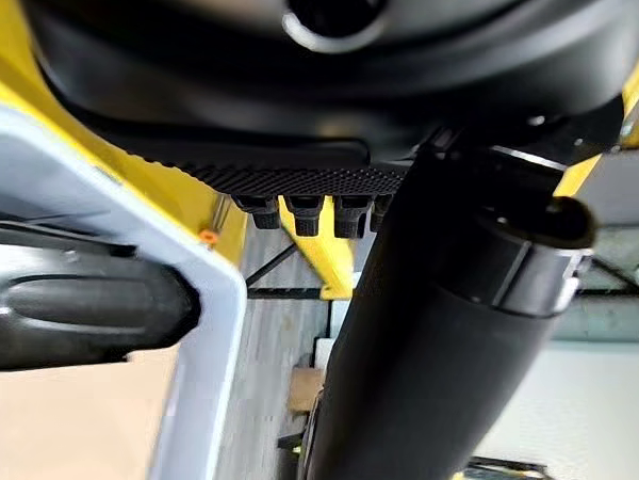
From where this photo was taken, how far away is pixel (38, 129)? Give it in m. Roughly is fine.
Approximately 0.26 m.
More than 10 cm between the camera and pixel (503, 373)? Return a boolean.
False
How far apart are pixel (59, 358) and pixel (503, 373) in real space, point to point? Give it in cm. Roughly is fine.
Approximately 43 cm.
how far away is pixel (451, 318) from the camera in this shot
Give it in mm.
Approximately 58 mm.
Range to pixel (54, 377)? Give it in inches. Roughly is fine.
Approximately 14 in.
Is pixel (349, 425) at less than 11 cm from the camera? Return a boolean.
True
